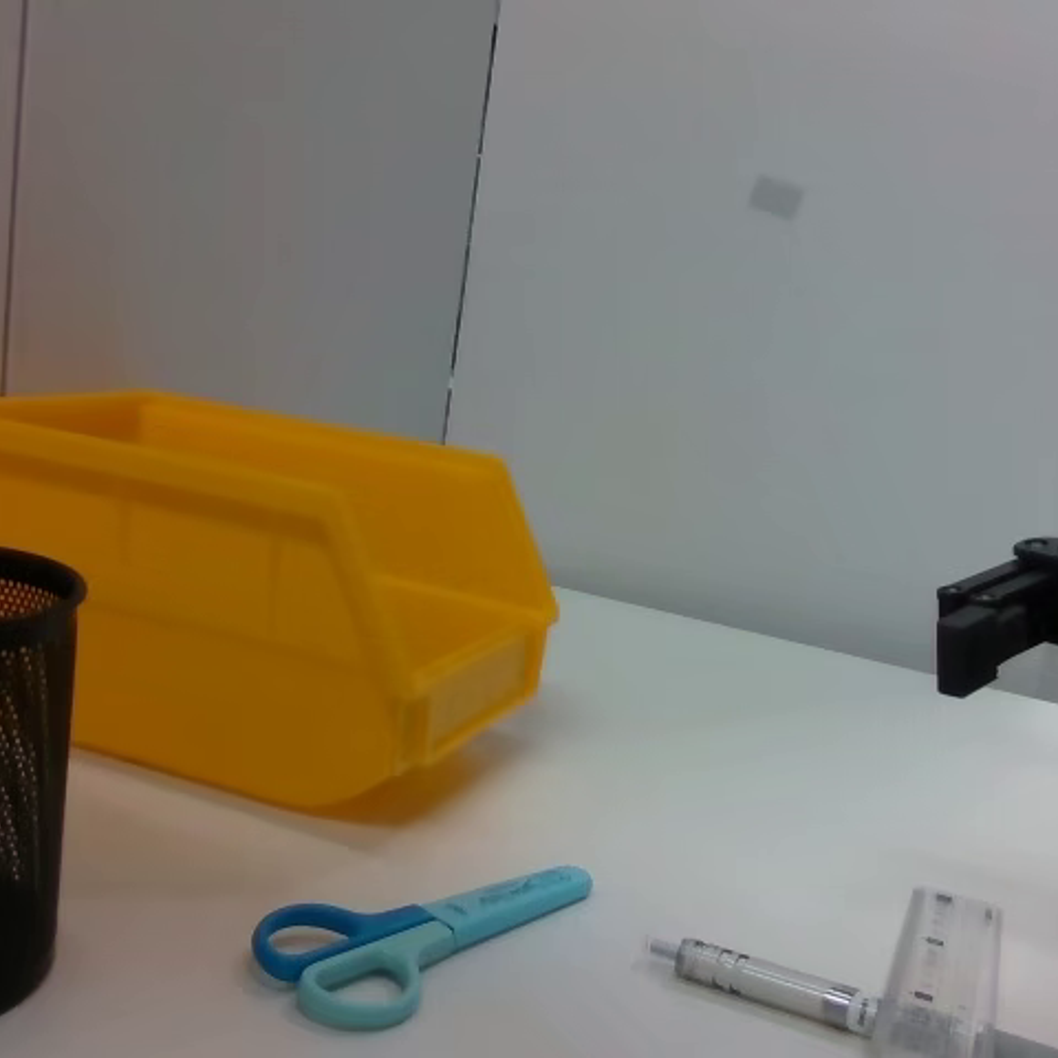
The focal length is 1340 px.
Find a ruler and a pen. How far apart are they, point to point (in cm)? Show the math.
Ruler: at (933, 970), depth ≈ 42.4 cm
Pen: at (768, 975), depth ≈ 39.1 cm
Difference across the image ≈ 5.9 cm
Depth difference = 42.4 - 39.1 = 3.3 cm
Distance = √(difference across the image² + depth difference²) = √(5.9² + 3.3²) = 6.8 cm
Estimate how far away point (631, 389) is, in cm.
86.9
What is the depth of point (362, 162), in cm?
76.1
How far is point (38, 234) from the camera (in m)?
0.549
